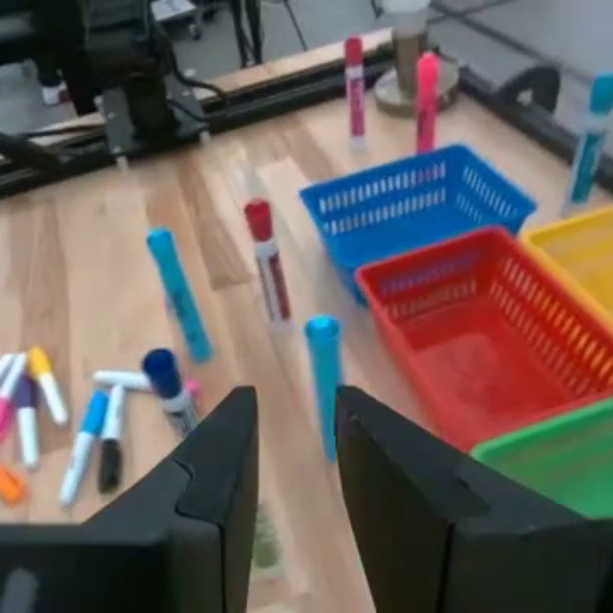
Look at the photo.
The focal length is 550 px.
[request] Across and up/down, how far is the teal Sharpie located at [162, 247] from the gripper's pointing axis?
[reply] Move the gripper 6.3 centimeters left and 3.3 centimeters down.
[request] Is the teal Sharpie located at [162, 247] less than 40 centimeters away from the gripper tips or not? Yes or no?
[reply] Yes.
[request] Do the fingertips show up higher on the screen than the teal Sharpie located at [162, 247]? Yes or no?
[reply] No.
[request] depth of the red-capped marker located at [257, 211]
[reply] It's 36.0 centimeters away.
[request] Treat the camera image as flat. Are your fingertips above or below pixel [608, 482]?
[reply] The fingertips appear above pixel [608, 482] in the camera image.
